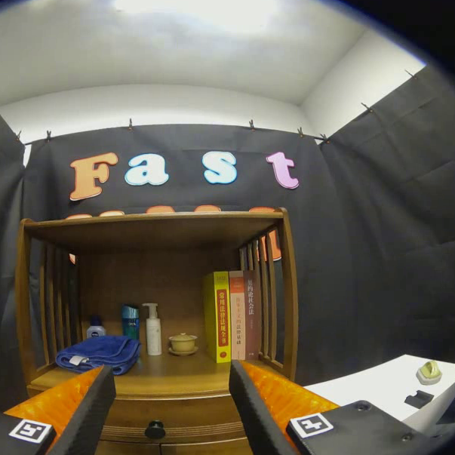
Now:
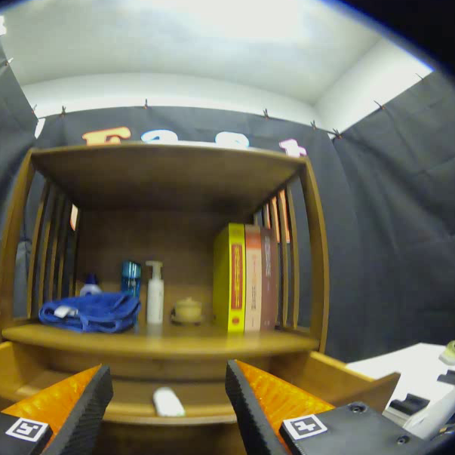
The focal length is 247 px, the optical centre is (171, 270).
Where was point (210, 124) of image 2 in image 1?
[197, 142]
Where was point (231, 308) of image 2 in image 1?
[218, 345]
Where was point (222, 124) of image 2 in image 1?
[209, 142]
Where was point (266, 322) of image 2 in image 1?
[251, 353]
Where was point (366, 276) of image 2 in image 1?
[355, 286]
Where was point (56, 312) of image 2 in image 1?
[71, 360]
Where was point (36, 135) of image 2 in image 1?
[25, 164]
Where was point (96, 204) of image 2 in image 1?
[92, 250]
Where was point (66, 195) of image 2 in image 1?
[63, 249]
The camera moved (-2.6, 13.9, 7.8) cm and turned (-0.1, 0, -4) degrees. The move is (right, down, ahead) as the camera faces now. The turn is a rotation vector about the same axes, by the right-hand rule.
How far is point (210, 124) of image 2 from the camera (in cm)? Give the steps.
Match in image 1: (197, 142)
Lens distortion: too large to triangulate
Estimated depth ~ 128.8 cm
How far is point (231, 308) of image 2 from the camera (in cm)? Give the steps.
Match in image 1: (218, 345)
Lens distortion: too large to triangulate
Estimated depth ~ 55.2 cm
